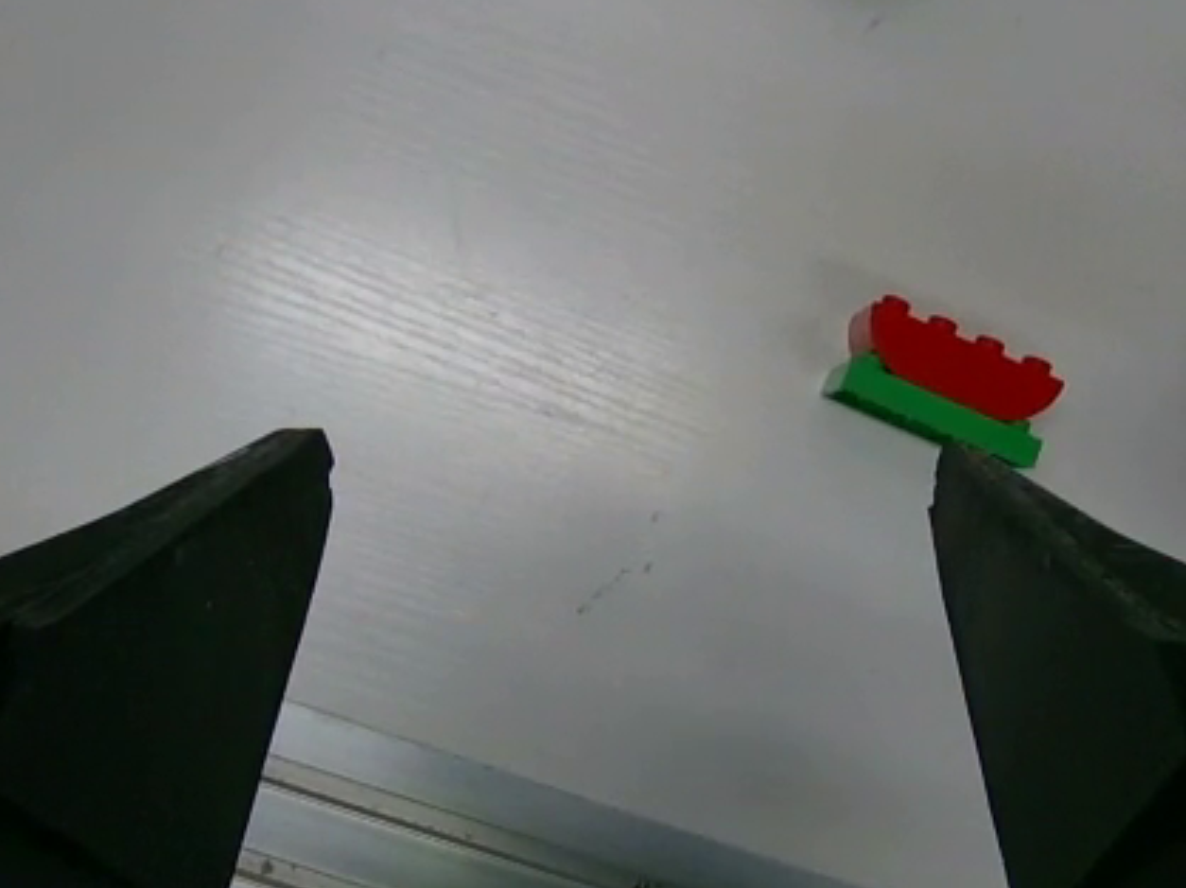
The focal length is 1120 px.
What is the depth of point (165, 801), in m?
0.104
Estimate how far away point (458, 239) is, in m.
0.362
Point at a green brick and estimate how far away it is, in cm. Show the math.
Pixel: (861, 384)
Opposite edges: (835, 369), (1037, 459)
Span in pixels = sqrt((1037 - 835)^2 + (459 - 369)^2) = 221 px
Actual span: about 6.7 cm
Distance = focal length * actual span / span in pixels = 1120 * 6.7 / 221 = 34.0 cm
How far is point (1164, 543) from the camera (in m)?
0.363
